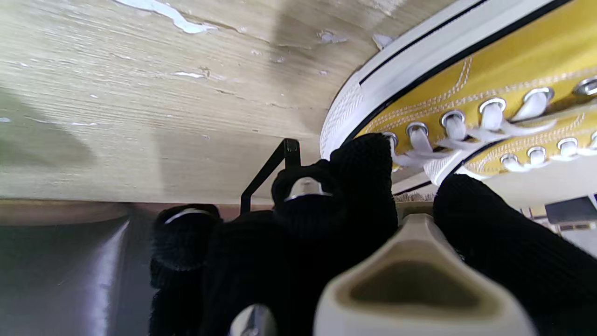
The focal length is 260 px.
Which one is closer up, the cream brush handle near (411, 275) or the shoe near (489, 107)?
the cream brush handle

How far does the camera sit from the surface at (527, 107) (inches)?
about 4.4 inches

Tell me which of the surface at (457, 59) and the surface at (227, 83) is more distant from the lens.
the surface at (227, 83)

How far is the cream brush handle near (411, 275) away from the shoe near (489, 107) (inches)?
about 3.6 inches

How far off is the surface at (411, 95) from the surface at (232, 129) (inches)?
about 5.5 inches

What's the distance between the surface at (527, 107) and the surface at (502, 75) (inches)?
about 0.9 inches

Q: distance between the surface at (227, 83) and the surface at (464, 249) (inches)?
about 6.0 inches

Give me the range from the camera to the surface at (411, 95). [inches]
about 5.0 inches

